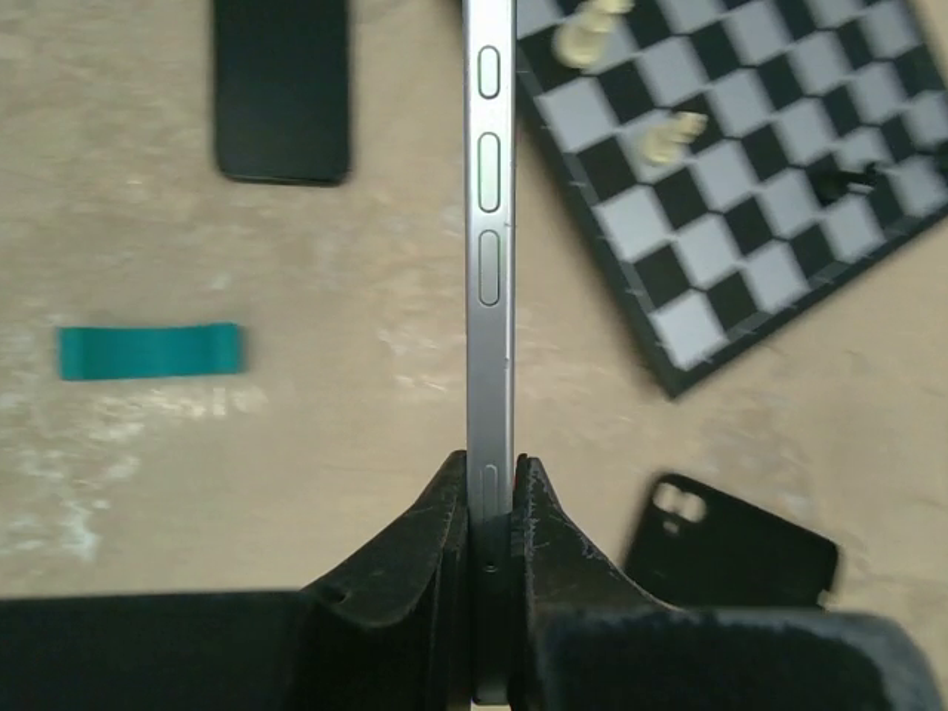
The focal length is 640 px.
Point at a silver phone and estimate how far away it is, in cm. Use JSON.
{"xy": [488, 292], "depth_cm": 10.1}
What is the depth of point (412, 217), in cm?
35.7
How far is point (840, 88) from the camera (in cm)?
42.4
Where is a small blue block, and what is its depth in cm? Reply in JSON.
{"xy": [104, 354], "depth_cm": 29.3}
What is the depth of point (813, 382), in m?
0.431
